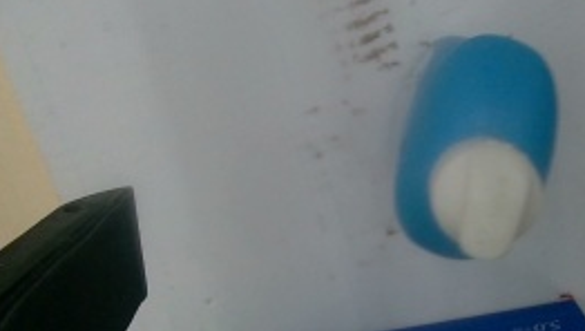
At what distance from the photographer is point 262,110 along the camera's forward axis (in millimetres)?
346

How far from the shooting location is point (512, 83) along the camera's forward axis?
156 millimetres

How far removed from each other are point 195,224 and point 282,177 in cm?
8.0

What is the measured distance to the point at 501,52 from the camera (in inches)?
6.48

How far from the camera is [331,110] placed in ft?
1.102

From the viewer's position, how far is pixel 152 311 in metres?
0.406

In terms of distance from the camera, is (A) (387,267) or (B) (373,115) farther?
(A) (387,267)

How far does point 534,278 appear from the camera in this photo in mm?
336

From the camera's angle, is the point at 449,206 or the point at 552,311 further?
the point at 552,311

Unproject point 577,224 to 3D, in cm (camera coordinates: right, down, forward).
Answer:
(19.8, 4.1, 32.2)

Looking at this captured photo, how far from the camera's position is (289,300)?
378 millimetres

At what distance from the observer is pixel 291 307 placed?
379mm

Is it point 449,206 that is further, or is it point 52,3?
point 52,3

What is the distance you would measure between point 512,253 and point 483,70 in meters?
0.219

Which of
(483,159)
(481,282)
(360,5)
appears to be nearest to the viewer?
(483,159)

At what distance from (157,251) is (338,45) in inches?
8.35

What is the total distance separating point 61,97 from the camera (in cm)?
37.4

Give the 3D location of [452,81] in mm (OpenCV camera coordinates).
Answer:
(56, -29, 167)

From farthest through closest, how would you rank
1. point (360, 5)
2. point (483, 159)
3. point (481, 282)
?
point (481, 282) → point (360, 5) → point (483, 159)

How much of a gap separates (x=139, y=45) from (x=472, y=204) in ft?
0.933

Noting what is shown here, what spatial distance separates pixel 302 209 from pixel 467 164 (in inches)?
8.75

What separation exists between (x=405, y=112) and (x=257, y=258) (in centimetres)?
15.6

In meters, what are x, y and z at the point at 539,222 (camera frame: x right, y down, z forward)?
(0.173, 0.040, 0.326)
